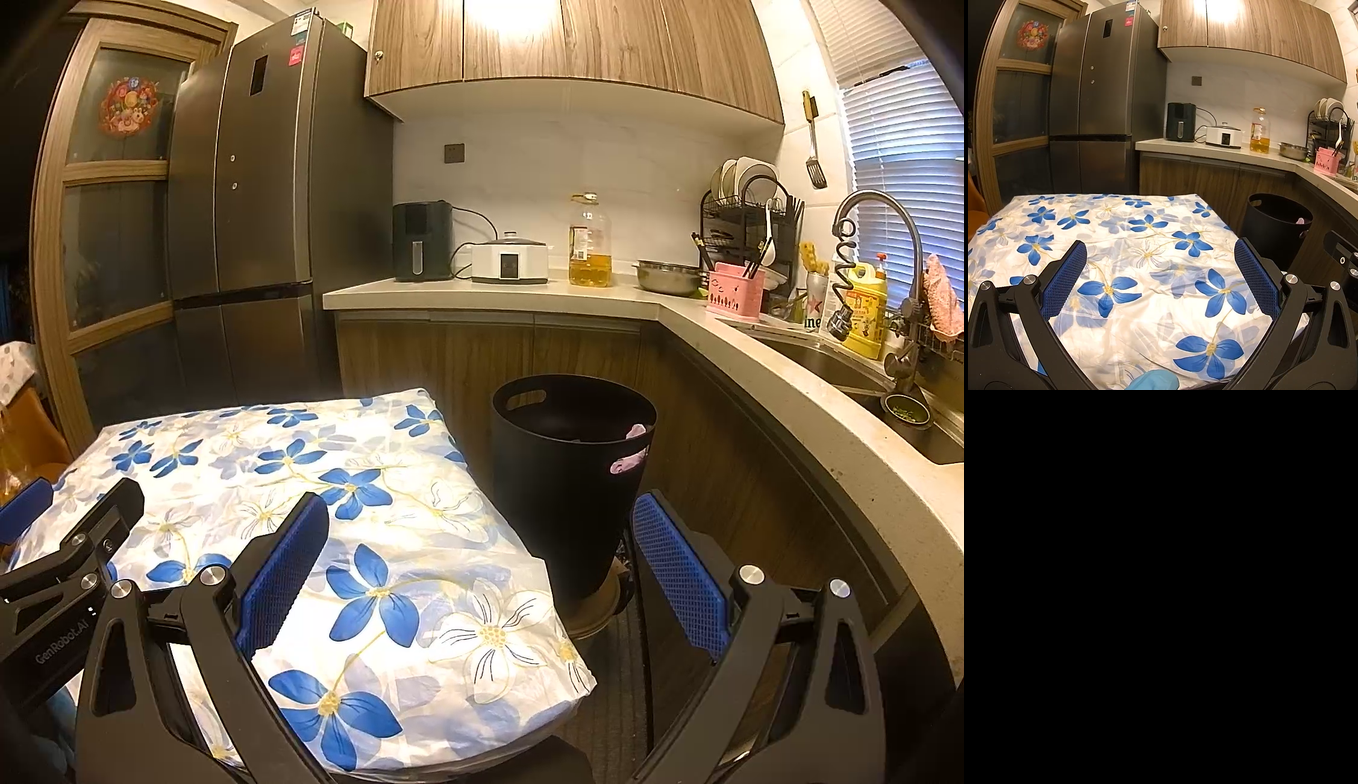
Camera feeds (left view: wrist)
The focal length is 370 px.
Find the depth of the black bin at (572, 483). 40.1 cm
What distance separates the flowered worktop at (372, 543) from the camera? 33.3 cm
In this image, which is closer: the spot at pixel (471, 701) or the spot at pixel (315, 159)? the spot at pixel (471, 701)
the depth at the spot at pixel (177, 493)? 35.4 cm
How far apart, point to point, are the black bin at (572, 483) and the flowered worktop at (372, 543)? 22.3 cm
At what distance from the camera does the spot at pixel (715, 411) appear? 56.2 cm
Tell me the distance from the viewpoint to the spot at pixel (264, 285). 94.1 cm
